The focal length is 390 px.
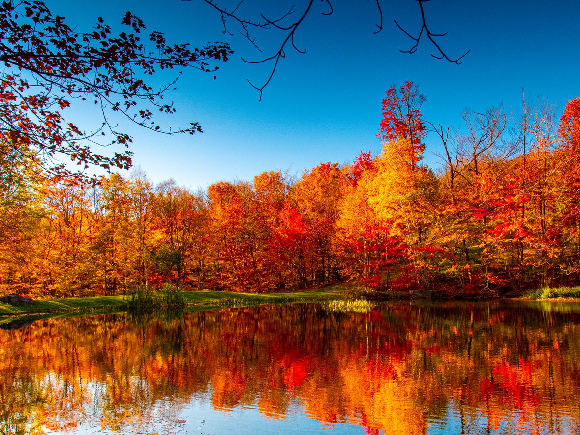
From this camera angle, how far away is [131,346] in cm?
1103

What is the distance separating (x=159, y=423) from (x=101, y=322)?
43.6 ft

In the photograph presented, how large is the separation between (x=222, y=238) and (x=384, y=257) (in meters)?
15.1

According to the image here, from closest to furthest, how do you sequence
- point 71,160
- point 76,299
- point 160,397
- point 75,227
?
1. point 71,160
2. point 160,397
3. point 76,299
4. point 75,227

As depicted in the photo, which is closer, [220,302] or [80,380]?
[80,380]

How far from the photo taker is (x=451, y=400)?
5822mm

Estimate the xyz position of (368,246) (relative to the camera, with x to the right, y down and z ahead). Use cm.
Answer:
(527, 197, 2625)

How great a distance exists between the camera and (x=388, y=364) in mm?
8208

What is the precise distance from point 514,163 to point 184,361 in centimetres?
2762

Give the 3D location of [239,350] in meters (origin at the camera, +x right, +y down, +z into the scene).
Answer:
(-1.29, 3.43, 10.17)

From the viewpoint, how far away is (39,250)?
27.0 m

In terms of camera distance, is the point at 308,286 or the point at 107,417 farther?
the point at 308,286

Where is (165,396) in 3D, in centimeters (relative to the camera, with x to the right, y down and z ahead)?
(-205, 295, 654)

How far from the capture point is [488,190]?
2552 cm

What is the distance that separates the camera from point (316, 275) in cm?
4109

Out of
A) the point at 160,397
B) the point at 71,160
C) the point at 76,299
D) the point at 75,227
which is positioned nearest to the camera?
the point at 71,160

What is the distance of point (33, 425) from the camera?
17.7 feet

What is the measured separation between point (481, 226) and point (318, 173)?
26.4 meters

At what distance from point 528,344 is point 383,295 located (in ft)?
56.3

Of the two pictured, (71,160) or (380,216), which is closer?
(71,160)

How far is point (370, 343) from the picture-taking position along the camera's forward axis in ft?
35.3

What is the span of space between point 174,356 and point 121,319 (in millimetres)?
9469

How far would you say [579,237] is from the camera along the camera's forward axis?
22.9m
